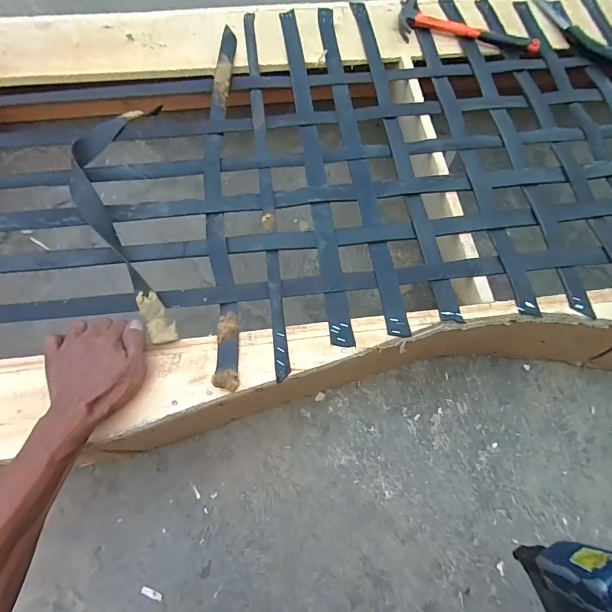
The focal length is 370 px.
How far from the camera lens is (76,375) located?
0.400m

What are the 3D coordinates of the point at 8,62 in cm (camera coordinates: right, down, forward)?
(-50.9, -41.8, 66.6)

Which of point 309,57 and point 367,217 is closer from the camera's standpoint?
point 367,217

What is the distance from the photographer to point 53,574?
50.5cm

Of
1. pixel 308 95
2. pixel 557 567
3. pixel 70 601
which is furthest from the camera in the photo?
pixel 308 95

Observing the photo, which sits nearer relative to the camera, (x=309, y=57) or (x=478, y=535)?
(x=478, y=535)

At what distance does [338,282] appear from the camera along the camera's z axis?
1.621 feet

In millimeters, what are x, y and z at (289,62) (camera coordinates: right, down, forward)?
(-27, -433, 670)

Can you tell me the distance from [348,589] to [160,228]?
24.74 inches

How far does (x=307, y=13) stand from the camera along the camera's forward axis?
72.1 cm

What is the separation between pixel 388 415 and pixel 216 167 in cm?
46.2

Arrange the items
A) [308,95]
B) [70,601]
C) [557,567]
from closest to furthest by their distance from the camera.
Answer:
[557,567] < [70,601] < [308,95]

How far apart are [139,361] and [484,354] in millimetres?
519

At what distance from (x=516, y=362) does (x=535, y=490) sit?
19.2 cm

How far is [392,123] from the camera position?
1.997 feet

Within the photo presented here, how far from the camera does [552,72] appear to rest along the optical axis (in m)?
0.655

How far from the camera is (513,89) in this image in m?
0.639

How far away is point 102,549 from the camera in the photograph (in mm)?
516

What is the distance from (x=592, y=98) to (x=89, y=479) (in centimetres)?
100.8

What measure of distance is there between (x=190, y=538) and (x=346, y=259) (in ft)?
1.626

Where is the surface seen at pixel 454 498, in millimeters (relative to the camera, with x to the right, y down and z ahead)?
(216, 279, 528)

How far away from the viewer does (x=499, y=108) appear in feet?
2.014

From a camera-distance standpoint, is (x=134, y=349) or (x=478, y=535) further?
(x=478, y=535)
